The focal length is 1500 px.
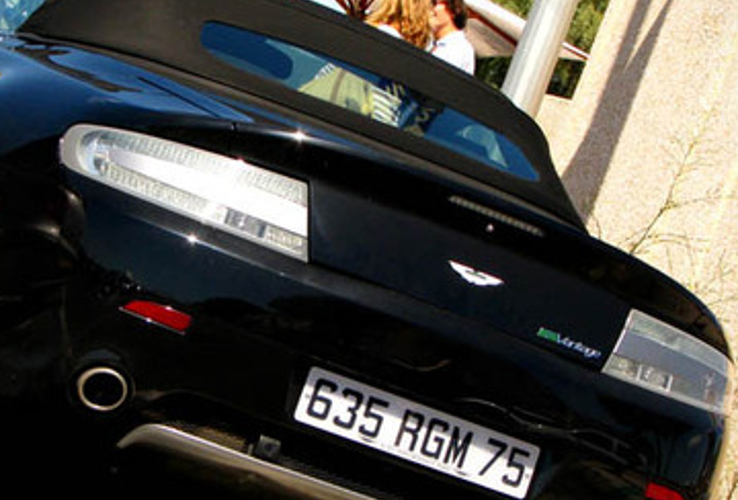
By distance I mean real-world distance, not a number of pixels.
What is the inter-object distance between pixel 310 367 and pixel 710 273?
252 inches

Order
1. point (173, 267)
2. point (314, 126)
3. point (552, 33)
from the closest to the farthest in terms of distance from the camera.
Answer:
point (173, 267) → point (314, 126) → point (552, 33)

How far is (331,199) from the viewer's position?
2.86 metres

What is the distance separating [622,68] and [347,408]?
29.3 feet

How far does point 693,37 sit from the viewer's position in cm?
1046

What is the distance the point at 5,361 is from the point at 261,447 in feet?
1.69

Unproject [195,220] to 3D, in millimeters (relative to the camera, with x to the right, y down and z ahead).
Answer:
(-322, -55, 2782)

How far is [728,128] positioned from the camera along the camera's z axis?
9426 mm

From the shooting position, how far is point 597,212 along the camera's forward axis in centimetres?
1079

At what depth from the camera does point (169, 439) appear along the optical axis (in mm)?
2796

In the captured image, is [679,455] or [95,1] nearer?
[679,455]

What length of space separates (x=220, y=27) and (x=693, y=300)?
1.35 metres

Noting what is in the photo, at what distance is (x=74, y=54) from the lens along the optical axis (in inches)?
134

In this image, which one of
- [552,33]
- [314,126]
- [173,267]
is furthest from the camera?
[552,33]

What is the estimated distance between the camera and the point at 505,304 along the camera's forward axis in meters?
2.91

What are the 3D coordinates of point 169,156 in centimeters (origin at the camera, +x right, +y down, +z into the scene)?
(-38, -18, 283)

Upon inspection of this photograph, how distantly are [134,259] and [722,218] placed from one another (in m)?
6.80

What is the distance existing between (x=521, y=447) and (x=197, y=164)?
0.82 meters

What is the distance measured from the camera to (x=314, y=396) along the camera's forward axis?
2806mm

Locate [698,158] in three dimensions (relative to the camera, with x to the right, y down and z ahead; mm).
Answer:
(2104, -584, 9560)

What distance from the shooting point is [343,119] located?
3615 mm

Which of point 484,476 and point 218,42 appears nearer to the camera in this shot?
point 484,476

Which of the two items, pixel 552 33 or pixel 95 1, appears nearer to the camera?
pixel 95 1
